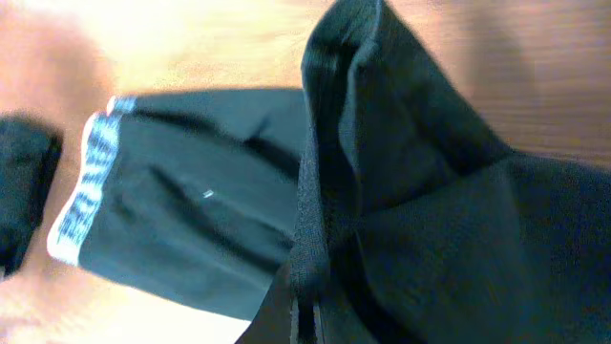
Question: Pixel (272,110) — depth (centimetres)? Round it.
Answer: 28 centimeters

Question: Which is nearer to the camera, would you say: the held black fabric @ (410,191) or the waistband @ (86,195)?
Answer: the held black fabric

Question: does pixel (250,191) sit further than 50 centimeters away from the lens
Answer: nope

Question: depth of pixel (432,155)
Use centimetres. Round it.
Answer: 22 centimeters

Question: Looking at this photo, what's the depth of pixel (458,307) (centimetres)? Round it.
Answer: 21 centimeters

